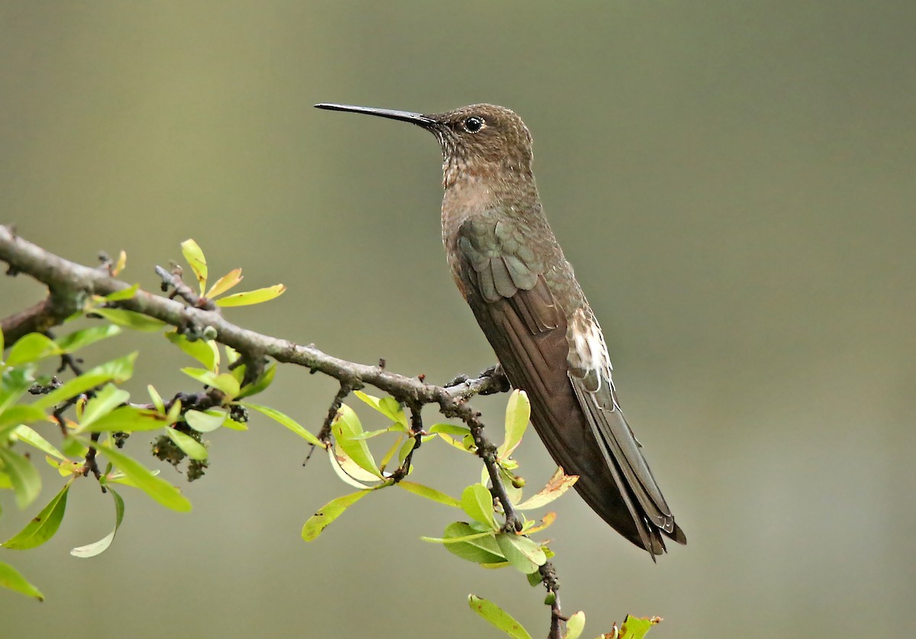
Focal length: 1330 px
What's the range from the camera to the yellow-green leaf at 146,481, in mm? Leave out the unit.
443
What's the range from the camera to the green leaf at 91,380, in mm? Leave out the unit.
428
What's the range from the camera to the point at 522,533, in mm? Leave out the unit.
534
What's the range from the camera to the point at 401,439, in mm? Leave out the unit.
540
What's the range from the camera to the point at 72,291, in mm? Leave out the unit.
434
What's the range from the camera to the point at 112,295, in mm? Leave out the unit.
436
Next, the distance between the yellow-green leaf at 146,481 and the point at 522,533. [mm] Leave out the unit.
161
From the point at 112,295, how far is the green leaf at 91,380, in mm? Leave out the unit.
29
